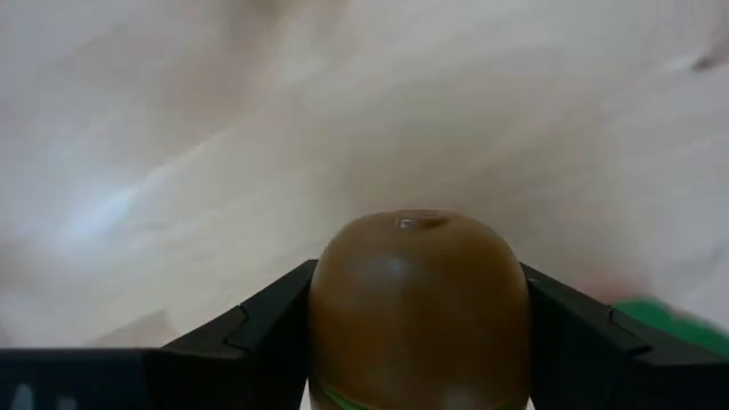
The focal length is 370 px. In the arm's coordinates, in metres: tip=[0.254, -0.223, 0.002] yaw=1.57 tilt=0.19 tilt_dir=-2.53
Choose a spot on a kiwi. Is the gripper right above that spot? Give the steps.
Kiwi: at (416, 306)
Where the gripper would land: (402, 273)
Error right in the image ≈ 0.004 m
Error up in the image ≈ 0.010 m, ignoring height (the point only appears below the landing spot because of the viewpoint)
Image right, in the arm's axes = (cos(yaw), sin(yaw)) = (cos(1.57), sin(1.57)) = (0.001, 1.000)
Image up, in the arm's axes = (-sin(yaw), cos(yaw)) = (-1.000, 0.001)
Move = error right × image right + error up × image up = 0.004 × (0.001, 1.000) + 0.010 × (-1.000, 0.001) = (-0.010, 0.004) m
Goal = tip + move = (0.254, -0.223) + (-0.010, 0.004) = (0.244, -0.219) m
Distance to move = √((-0.010)² + 0.004²) = 0.011 m
Lined up (within 0.02 m)? 0.011 < 0.02, so yes
